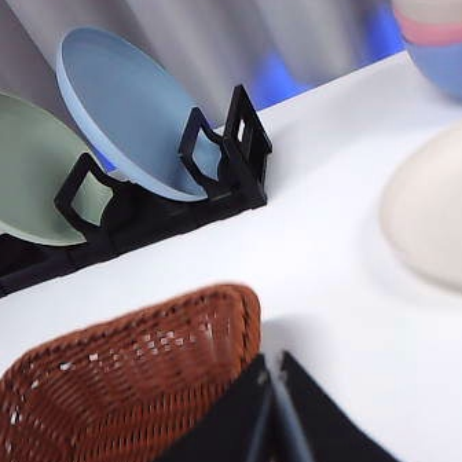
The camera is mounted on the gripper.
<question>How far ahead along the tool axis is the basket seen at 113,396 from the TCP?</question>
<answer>257 mm</answer>
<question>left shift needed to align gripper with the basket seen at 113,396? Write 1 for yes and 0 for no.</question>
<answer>1</answer>
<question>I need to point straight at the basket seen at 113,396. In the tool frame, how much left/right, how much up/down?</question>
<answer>113 mm to the left / 184 mm down</answer>
